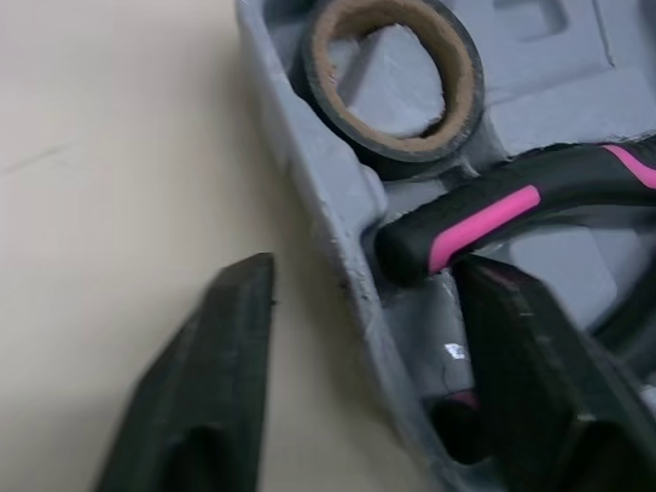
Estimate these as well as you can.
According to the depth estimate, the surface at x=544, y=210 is 9.9 cm from the camera.
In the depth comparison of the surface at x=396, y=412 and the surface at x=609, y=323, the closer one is the surface at x=396, y=412.
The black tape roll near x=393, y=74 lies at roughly 10.2 cm from the camera.
